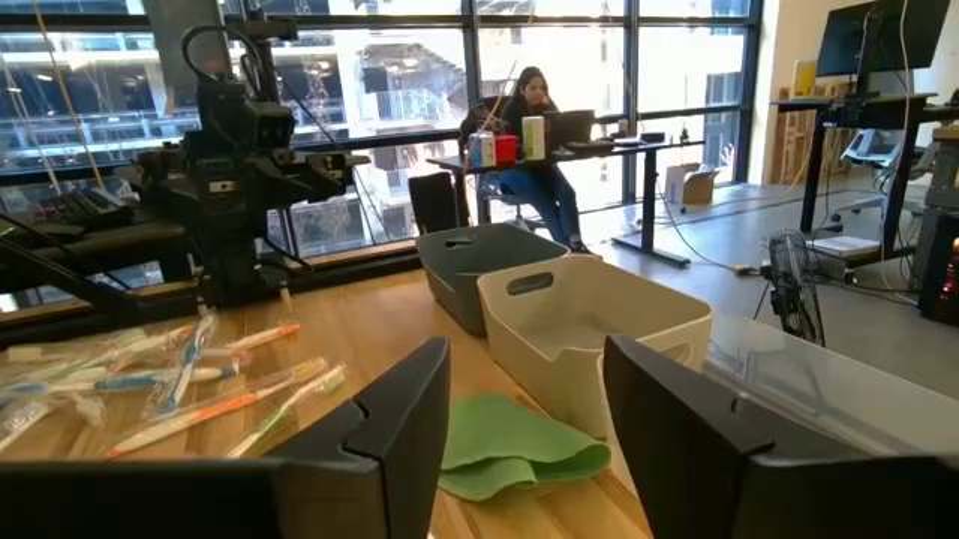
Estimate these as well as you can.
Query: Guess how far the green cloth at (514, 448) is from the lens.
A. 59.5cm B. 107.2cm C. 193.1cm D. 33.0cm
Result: D
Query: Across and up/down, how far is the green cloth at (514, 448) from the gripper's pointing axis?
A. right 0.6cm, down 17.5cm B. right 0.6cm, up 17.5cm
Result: A
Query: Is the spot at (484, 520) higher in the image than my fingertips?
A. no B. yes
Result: A
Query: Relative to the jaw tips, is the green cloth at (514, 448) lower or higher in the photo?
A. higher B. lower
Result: B
